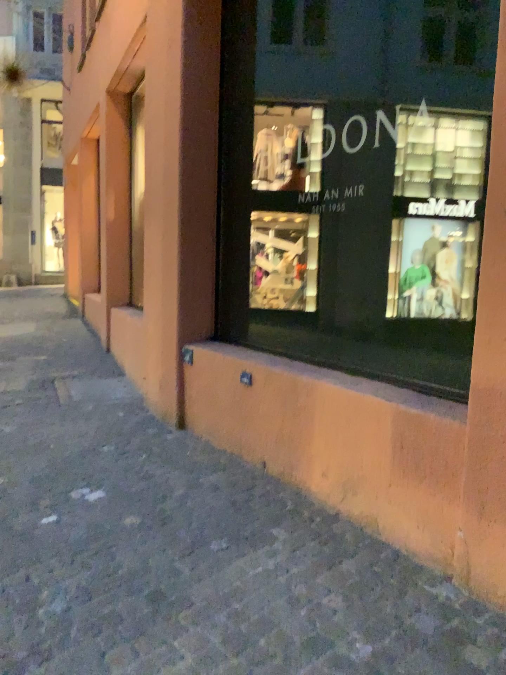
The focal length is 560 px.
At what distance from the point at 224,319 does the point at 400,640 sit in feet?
8.68

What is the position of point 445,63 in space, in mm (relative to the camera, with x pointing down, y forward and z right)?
(-1207, 2535, 875)

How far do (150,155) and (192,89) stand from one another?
0.65 metres

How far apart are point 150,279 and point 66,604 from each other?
110 inches

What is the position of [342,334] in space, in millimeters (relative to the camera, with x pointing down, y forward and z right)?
(27, 3174, 514)

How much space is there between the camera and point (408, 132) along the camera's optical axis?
2729mm

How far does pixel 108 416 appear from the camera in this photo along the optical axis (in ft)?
14.4

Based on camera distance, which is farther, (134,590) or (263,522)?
(263,522)

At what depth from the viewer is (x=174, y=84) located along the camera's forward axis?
3916 millimetres

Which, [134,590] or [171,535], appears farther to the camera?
[171,535]

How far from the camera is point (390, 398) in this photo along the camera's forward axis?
258 cm

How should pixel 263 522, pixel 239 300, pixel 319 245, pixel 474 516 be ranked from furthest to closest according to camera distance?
pixel 239 300 → pixel 319 245 → pixel 263 522 → pixel 474 516

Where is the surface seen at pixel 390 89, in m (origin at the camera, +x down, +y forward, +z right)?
(-1.20, 2.81, 0.69)

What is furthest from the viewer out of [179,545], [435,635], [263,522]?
[263,522]

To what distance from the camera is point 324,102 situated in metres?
3.20

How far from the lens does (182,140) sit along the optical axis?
3928 mm

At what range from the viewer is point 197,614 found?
2.07 meters

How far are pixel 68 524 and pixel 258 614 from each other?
116 cm

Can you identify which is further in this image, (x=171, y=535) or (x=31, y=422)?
(x=31, y=422)

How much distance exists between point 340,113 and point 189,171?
127 cm

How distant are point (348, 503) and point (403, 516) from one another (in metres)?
0.36

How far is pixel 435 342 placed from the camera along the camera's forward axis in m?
2.65

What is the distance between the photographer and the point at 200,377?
154 inches
